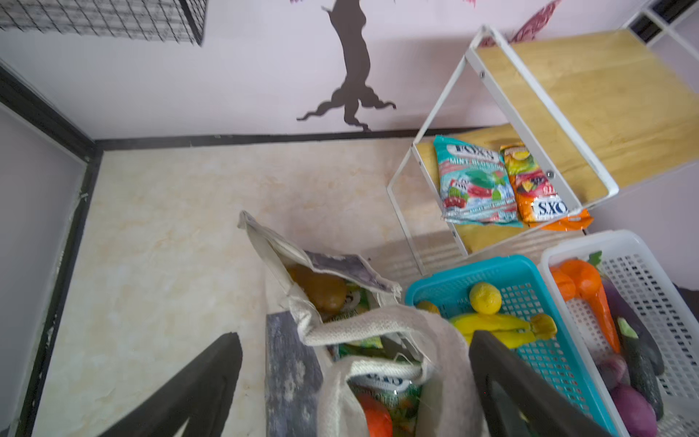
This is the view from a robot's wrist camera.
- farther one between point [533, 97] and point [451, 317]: point [451, 317]
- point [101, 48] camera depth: 395 mm
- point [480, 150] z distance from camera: 428 mm
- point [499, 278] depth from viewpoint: 491 mm
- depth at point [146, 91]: 467 mm
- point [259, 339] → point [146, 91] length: 485 mm
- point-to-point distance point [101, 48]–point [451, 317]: 754 mm
